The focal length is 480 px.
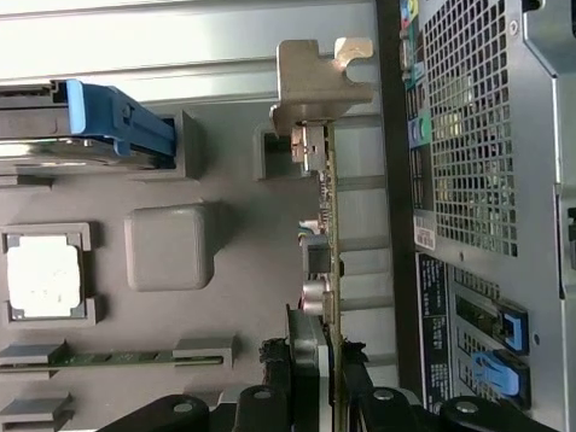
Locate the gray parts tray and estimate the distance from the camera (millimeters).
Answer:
[227, 275], 306 millimeters

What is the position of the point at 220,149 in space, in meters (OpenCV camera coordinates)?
(-0.043, -0.042, 0.302)

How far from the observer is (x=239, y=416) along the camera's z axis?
9.6 centimetres

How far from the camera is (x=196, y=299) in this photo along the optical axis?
0.305 metres

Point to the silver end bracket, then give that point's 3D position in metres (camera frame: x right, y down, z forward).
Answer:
(313, 88), at (0.007, -0.034, 0.129)

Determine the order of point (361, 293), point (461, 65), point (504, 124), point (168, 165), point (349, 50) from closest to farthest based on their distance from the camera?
point (349, 50), point (504, 124), point (461, 65), point (168, 165), point (361, 293)

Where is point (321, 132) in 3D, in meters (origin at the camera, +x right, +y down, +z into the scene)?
(0.011, -0.026, 0.149)

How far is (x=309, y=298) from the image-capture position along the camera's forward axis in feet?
0.514

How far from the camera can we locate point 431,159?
25.6cm

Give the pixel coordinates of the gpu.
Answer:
(325,215)

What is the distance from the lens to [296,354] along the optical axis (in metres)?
0.141

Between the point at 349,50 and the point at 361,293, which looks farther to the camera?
the point at 361,293

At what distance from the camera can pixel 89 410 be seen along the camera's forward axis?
0.307 meters

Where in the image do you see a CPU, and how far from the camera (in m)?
(45, 278), 0.287 m

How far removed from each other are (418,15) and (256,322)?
0.677 feet

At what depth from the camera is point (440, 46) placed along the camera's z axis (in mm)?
230

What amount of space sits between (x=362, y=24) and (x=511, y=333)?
0.211 meters

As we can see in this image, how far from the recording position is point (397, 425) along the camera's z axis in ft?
0.303

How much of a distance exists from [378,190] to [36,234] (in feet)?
0.706

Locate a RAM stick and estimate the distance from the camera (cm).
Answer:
(100, 355), 30.1 cm

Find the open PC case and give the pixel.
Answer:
(471,105)

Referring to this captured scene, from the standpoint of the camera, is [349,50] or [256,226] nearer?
[349,50]

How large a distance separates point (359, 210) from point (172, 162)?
0.404 feet
